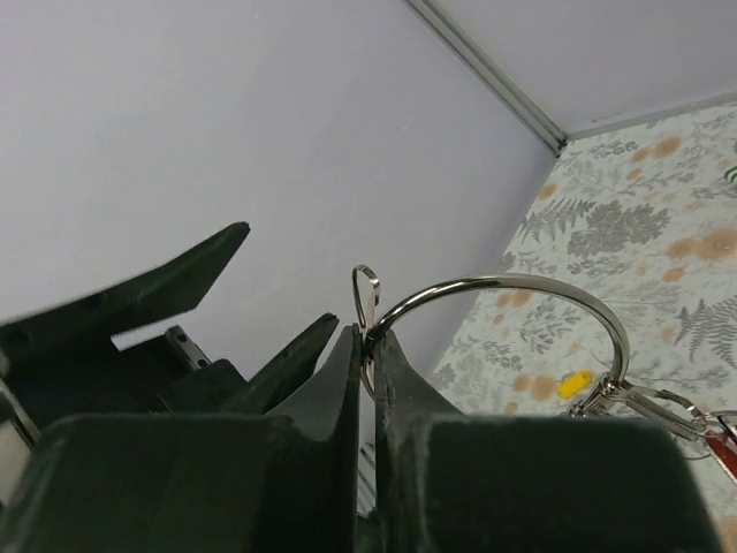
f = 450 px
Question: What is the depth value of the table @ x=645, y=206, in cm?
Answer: Approximately 62.9 cm.

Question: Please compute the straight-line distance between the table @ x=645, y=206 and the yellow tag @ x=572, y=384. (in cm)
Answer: Approximately 27.9 cm.

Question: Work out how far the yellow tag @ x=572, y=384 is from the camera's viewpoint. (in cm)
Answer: The yellow tag @ x=572, y=384 sits about 55.7 cm away.

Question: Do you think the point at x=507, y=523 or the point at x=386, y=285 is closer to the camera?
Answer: Going with the point at x=507, y=523.

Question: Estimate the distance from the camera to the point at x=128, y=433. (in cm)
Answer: The point at x=128, y=433 sits about 3.4 cm away.

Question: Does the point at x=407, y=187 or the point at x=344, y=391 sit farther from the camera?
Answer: The point at x=407, y=187 sits farther back.

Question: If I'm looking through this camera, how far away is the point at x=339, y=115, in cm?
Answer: The depth is 77.9 cm.

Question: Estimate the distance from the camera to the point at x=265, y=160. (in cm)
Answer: Roughly 74.2 cm.

